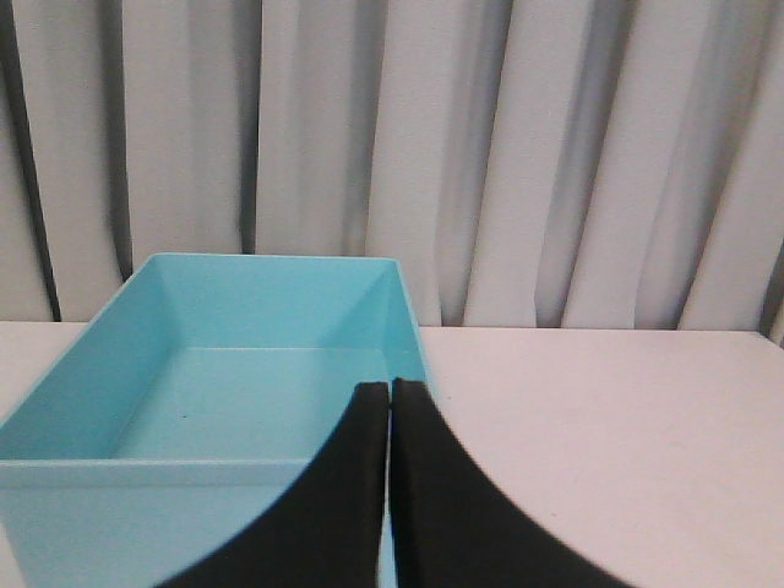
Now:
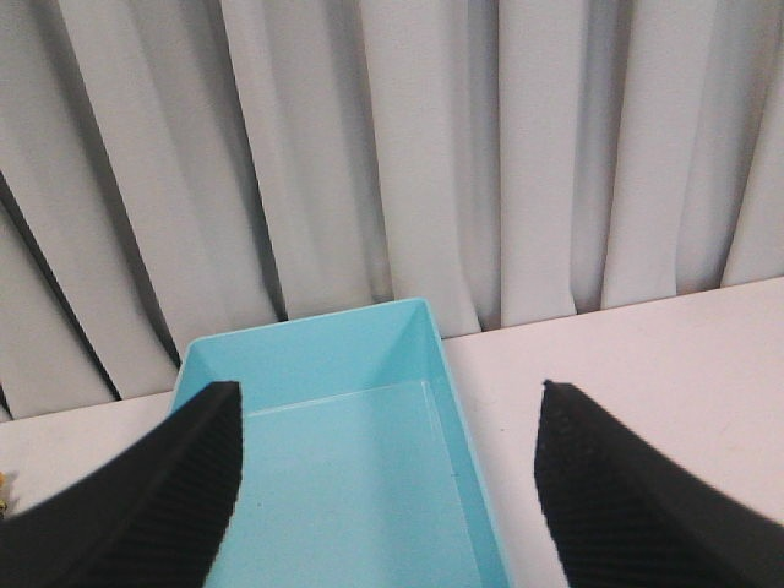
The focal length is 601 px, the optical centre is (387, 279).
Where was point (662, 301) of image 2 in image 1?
[619, 331]
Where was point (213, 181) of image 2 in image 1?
[217, 102]
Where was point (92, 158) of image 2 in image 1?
[106, 54]
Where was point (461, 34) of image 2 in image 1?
[475, 18]
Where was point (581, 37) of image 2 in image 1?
[580, 44]
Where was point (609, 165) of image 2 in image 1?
[588, 181]
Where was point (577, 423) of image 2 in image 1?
on the gripper
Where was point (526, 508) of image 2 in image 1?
hidden
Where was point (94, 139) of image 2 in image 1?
[114, 36]
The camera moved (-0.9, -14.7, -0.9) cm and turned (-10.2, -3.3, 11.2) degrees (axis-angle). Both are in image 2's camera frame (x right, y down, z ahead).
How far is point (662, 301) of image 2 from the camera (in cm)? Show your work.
In image 1: (619, 331)
Lens distortion: small
Without the rotation = (619, 331) rotated by (10.2, 3.3, -11.2) degrees = (657, 173)
Disparity in y = 173 - 301 = -128 px
Pixels from centre = 173 - 279 = -106 px
Depth = (focal length × move down - pixels from centre × move ahead) / disparity = (601 × (-14.7) - (-106) × (-0.9)) / (-128) = (-8834.7 - 95.4) / (-128) = -8930.1 / (-128) = 69.8 cm
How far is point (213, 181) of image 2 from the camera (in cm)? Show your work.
In image 1: (217, 102)
Lens distortion: small
Without the rotation = (217, 102) rotated by (10.2, 3.3, -11.2) degrees = (201, 19)
Disparity in y = 19 - 181 = -162 px
Pixels from centre = 19 - 279 = -260 px
Depth = (focal length × move down - pixels from centre × move ahead) / disparity = (601 × (-14.7) - (-260) × (-0.9)) / (-162) = (-8834.7 - 234) / (-162) = -9068.7 / (-162) = 56.0 cm
